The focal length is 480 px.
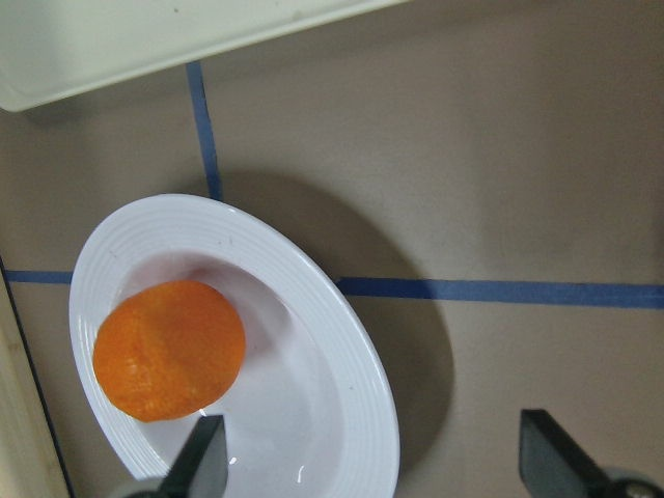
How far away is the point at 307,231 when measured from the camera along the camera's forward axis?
0.247 meters

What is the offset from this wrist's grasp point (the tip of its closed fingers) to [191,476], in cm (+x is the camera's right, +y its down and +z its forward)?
(-4.5, -0.5, -4.8)

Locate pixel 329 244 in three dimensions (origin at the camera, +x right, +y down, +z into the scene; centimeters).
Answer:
(-0.2, -0.2, 24.3)

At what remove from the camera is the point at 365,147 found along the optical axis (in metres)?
0.221

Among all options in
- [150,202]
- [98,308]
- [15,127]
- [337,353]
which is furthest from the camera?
[15,127]

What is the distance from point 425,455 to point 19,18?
355 mm

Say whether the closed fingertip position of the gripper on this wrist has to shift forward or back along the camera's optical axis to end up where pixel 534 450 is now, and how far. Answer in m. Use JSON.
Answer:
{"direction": "back", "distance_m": 0.026}

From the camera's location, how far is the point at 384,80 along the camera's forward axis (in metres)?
0.209

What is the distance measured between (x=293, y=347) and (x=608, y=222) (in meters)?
0.163

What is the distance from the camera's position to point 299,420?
0.278 meters

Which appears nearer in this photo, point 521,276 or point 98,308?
point 521,276

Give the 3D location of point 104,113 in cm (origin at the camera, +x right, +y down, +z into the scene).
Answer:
(-13.8, -8.2, 29.0)

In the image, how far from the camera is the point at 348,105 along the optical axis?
21.9 cm

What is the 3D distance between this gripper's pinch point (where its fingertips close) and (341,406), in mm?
78

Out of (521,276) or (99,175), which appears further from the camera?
(99,175)

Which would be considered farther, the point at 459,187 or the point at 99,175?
the point at 99,175

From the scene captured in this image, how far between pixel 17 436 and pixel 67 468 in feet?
0.190

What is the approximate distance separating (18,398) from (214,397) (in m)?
0.295

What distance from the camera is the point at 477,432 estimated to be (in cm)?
23.5

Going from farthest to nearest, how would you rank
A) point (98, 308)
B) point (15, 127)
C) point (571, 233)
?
point (15, 127)
point (98, 308)
point (571, 233)

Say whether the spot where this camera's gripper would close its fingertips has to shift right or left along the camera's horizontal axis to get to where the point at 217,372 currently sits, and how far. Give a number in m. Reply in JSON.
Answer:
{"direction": "left", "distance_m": 0.070}

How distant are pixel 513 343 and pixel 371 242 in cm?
7.8

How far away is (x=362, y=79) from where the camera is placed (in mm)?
213

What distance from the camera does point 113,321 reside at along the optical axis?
9.42 inches

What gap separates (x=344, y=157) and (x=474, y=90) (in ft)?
0.211

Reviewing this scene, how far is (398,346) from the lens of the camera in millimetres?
242

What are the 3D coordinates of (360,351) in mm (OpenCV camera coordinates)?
(12, 45, 211)
